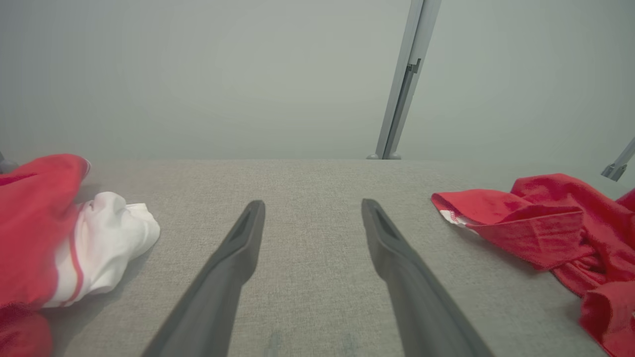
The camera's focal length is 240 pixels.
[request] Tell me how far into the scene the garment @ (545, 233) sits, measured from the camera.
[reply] Around 20cm.
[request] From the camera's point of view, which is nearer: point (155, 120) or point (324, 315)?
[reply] Point (324, 315) is nearer.
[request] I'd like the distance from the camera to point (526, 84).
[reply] The depth is 68cm.
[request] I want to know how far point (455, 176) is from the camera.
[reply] It's 38cm away.
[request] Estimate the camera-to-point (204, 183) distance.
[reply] The depth is 31cm.
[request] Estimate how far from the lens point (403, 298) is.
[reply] The camera is 7cm from point (403, 298).
